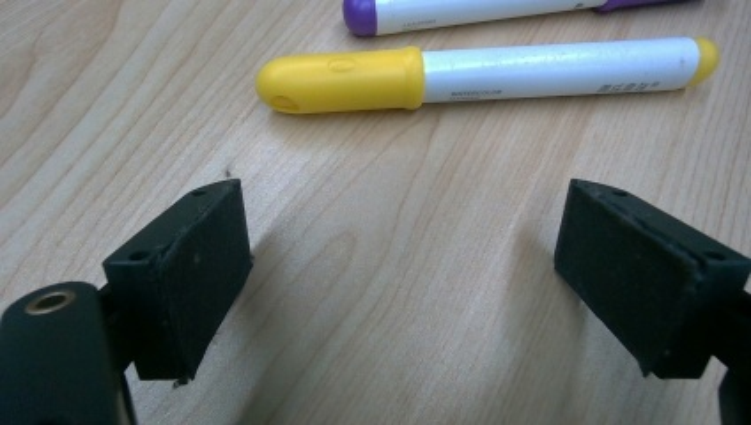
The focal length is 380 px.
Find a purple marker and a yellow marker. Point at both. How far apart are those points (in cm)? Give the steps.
Purple marker: at (374, 16), depth ~ 12.1 cm
Yellow marker: at (402, 78), depth ~ 10.5 cm
Offset across the image ~ 2.6 cm
Depth offset = 12.1 - 10.5 = 1.6 cm
Distance = sqrt(offset across the image**2 + depth offset**2) = sqrt(2.6**2 + 1.6**2) = 3.1 cm
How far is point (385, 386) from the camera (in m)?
0.09
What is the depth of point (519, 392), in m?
0.09
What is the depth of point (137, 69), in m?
0.12
